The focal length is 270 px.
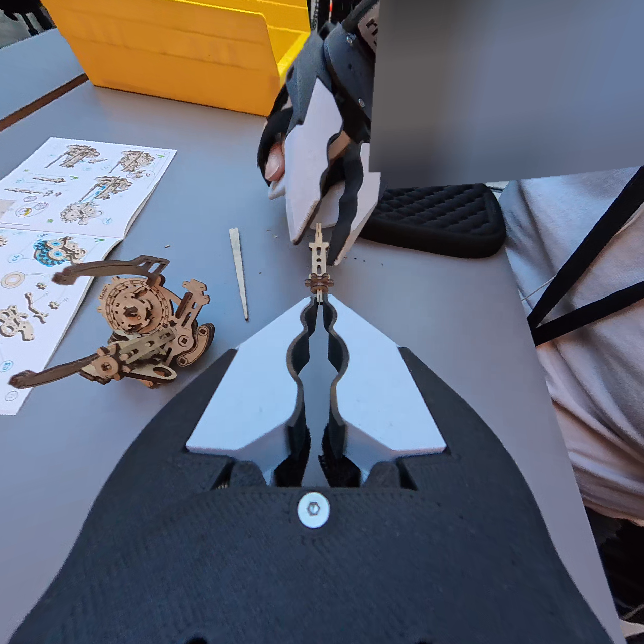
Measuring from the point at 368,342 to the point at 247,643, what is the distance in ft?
0.250

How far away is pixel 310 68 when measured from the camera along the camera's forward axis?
6.38 inches

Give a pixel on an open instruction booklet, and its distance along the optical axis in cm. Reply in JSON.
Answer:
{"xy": [69, 195], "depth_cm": 26.2}

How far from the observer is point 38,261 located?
8.39 inches

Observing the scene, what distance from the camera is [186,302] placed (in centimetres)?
16.8

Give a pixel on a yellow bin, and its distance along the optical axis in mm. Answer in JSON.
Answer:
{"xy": [174, 52], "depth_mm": 336}

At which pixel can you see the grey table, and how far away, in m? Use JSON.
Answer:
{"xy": [418, 313], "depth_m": 0.229}

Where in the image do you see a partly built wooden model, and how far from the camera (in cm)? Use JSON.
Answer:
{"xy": [139, 324], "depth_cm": 17.5}

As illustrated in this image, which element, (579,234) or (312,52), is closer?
(312,52)

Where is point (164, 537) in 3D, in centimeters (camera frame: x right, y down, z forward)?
(-2.7, 3.7, 4.7)

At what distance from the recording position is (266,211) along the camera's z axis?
11.02 inches

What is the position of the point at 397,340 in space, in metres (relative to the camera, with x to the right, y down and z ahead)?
(0.060, 0.015, 0.213)

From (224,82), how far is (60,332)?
37.0cm

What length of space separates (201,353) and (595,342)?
284 mm

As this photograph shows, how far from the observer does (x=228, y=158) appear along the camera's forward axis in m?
0.326

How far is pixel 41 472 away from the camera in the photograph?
0.148 metres

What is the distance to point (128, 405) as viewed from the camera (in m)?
0.170

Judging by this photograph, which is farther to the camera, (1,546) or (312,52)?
(312,52)

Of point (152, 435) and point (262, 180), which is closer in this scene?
point (152, 435)

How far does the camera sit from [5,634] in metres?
0.116

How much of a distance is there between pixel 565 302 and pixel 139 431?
32.5 centimetres
